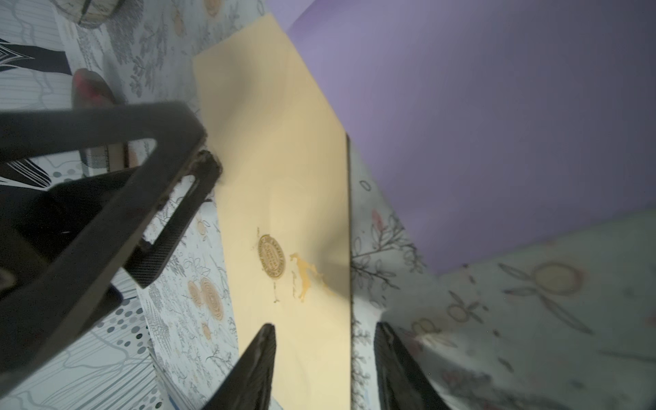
1. How much distance separates the camera from the spot at pixel column 218, row 77 in meters? Answer in JSON.
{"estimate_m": 0.126}
2. How much distance separates the camera from the spot at pixel column 168, row 329 in meters? Answer in JSON.
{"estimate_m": 0.349}
3. How much distance separates the camera from the spot at pixel column 397, row 398 in meters? Answer in JSON.
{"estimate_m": 0.070}
4. How much distance separates the camera from the spot at pixel column 514, row 274 in meters? Answer in JSON.
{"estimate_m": 0.063}
5. How much distance separates the camera from the spot at pixel column 115, row 342 in meters? Answer in JSON.
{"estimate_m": 0.480}
6. How much distance separates the camera from the spot at pixel column 456, row 153 in meters? Answer in JSON.
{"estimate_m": 0.065}
7. From where this photo was taken, how far away is the spot at pixel column 541, row 296 in meters? Answer in JSON.
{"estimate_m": 0.060}
